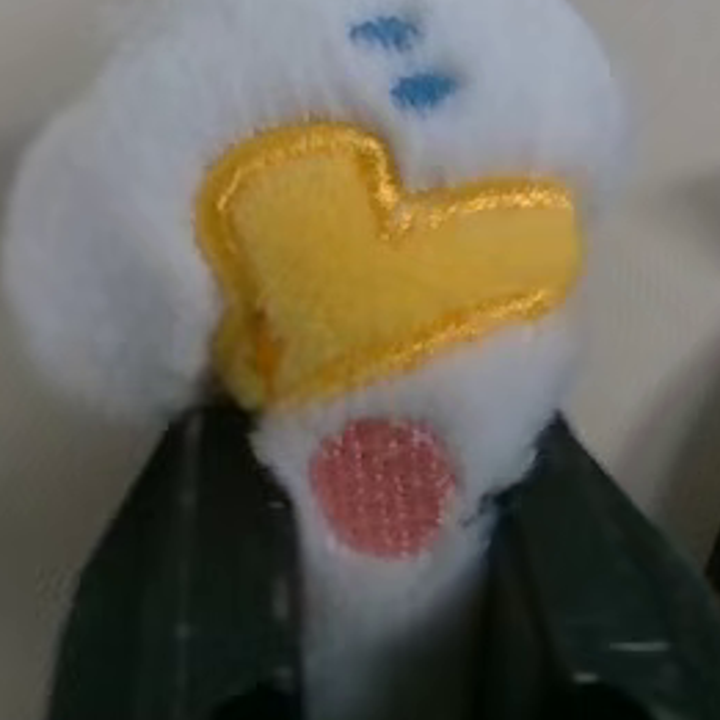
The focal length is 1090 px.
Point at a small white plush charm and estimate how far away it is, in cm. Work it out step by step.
Pixel: (313, 158)
Edges: (6, 256), (538, 430)
Apparent size = √((538 − 6)² + (430 − 256)²) = 560 px
True size ≈ 4.0 cm
Depth = focal length × true size / apparent size = 1090 × 4.0 / 560 = 7.8 cm
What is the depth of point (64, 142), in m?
0.078
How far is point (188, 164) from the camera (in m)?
0.074
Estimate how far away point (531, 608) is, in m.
0.063
